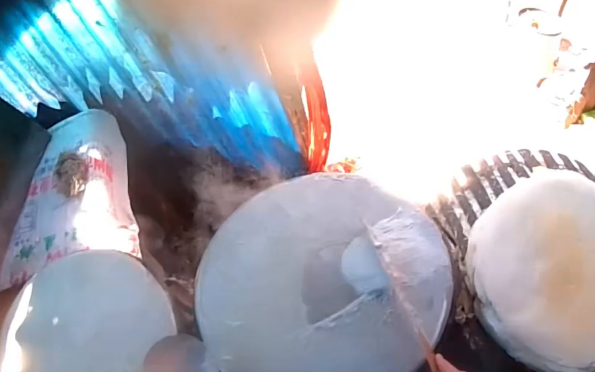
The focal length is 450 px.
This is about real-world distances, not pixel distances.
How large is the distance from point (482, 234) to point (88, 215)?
78.9 cm

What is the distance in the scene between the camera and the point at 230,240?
0.671m

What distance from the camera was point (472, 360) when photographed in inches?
25.02

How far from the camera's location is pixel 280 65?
43.60 inches

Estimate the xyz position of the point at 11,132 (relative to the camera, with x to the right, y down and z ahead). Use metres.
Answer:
(-0.702, -0.151, 0.940)

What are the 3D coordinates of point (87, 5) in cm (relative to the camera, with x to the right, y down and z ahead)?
(-45.5, -40.7, 84.7)

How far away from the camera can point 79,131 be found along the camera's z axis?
1017 millimetres

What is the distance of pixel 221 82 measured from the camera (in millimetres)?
1113

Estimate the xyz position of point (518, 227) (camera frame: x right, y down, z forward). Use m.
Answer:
(0.359, 0.060, 0.662)

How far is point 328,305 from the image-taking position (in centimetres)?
58.2

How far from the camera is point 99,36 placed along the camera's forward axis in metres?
0.918

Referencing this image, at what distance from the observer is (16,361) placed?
583 millimetres

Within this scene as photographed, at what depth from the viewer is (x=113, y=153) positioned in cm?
103.0
